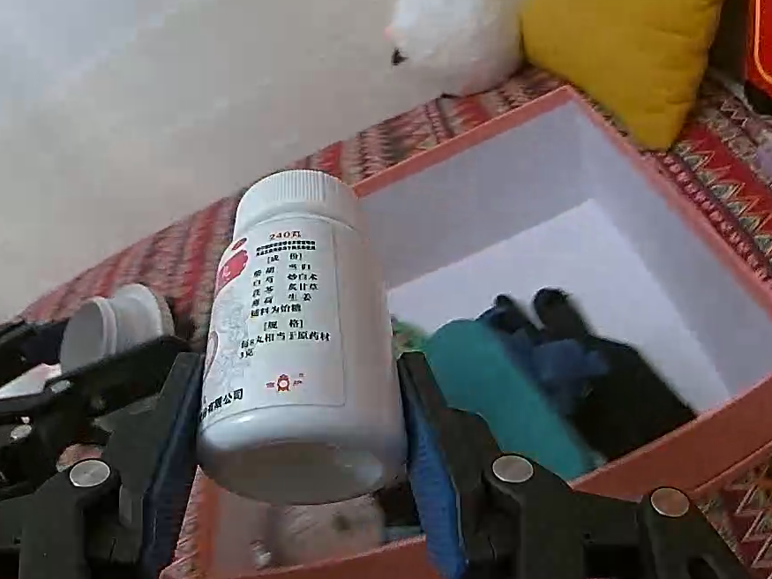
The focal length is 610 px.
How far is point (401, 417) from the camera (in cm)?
9.2
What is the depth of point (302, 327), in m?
0.095
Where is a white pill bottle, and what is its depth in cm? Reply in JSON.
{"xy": [301, 402], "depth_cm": 8.5}
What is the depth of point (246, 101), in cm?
89.9
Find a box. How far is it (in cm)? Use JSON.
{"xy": [535, 199], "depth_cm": 53.3}
